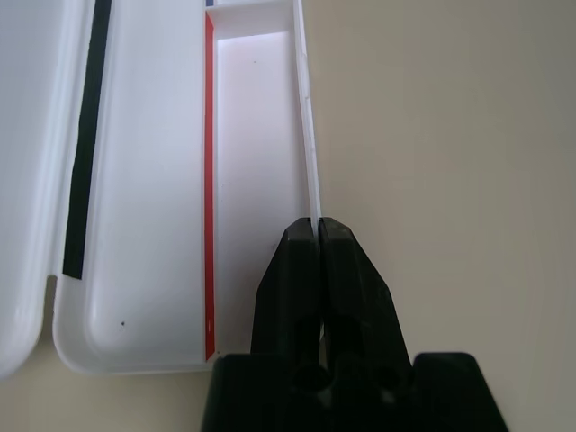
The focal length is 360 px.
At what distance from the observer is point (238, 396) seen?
0.057m

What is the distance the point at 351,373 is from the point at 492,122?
0.386 feet

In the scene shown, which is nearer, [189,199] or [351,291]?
[351,291]

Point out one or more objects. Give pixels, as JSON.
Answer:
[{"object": "pencil case", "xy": [308, 135]}]

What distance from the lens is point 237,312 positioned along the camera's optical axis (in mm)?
121

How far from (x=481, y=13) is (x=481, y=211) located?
0.091 m

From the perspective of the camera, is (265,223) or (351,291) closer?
(351,291)

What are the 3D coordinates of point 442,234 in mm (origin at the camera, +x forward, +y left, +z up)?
(123, -53, -6)

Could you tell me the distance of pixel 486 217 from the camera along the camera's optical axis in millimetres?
124

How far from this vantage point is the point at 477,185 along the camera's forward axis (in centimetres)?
12.7

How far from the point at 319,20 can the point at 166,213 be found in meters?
0.103

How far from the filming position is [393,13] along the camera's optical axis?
151 mm

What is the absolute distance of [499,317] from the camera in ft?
0.373

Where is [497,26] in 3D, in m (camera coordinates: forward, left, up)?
(0.148, -0.087, 0.081)

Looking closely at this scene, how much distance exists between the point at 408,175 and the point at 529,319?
0.199 feet

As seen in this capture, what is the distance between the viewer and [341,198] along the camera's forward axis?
127mm

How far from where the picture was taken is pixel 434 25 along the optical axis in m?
0.149
